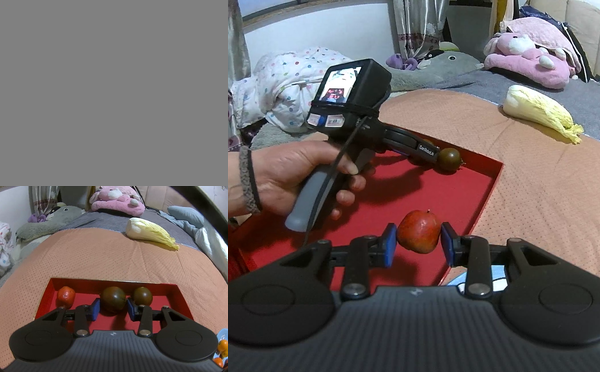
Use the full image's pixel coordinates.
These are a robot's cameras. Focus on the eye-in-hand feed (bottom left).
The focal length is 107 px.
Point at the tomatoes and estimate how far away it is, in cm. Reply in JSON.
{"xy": [113, 299], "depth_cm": 14.3}
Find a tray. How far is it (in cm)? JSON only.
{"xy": [183, 299], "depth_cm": 16.6}
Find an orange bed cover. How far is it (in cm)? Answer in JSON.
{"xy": [99, 257], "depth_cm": 25.5}
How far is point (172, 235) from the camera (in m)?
0.517
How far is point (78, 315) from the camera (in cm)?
8.1
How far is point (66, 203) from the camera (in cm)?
133.8
